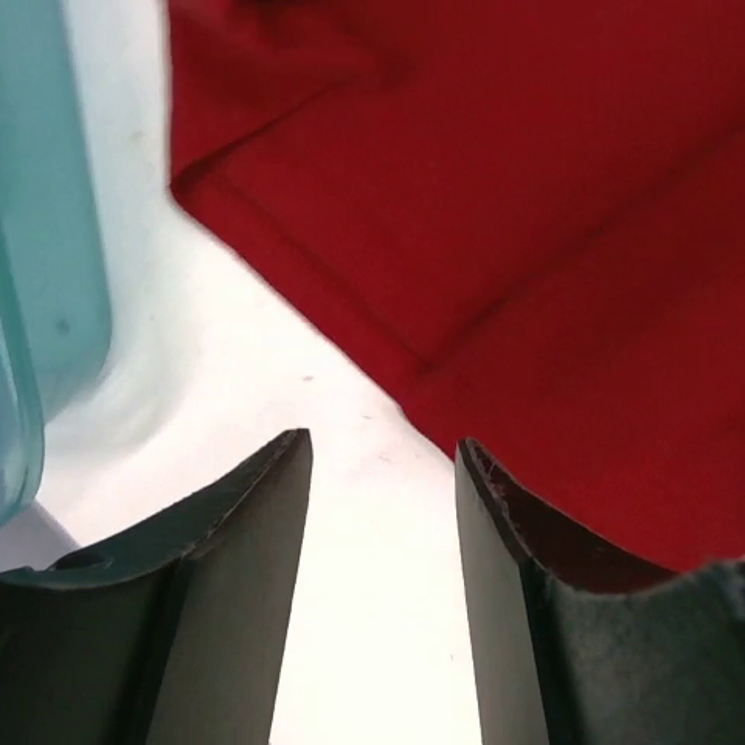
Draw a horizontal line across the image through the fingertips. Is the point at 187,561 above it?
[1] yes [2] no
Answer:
2
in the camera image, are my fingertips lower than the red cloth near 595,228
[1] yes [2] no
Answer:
1
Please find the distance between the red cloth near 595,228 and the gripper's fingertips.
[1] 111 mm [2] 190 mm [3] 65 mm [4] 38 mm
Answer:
1
